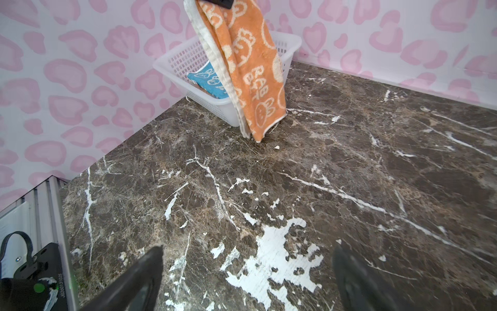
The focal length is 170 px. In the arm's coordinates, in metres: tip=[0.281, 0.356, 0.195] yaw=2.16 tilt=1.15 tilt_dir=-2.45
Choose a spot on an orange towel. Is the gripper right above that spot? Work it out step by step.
Orange towel: at (237, 27)
Where the gripper would land: (275, 284)
Error right in the picture ≈ -0.012 m
Error up in the picture ≈ 0.310 m
Picture right, in the arm's axes = (cos(yaw), sin(yaw)) = (cos(2.16), sin(2.16)) = (-0.556, 0.831)
Picture up, in the arm's axes = (-sin(yaw), cos(yaw)) = (-0.831, -0.556)
Move = error right × picture right + error up × picture up = -0.012 × (-0.556, 0.831) + 0.310 × (-0.831, -0.556) = (-0.251, -0.182) m
Target = tip + move = (0.281, 0.356) + (-0.251, -0.182) = (0.030, 0.174) m
Length of the move = √((-0.251)² + (-0.182)²) = 0.310 m
Lined up (within 0.02 m)? 0.310 ≥ 0.02, so no
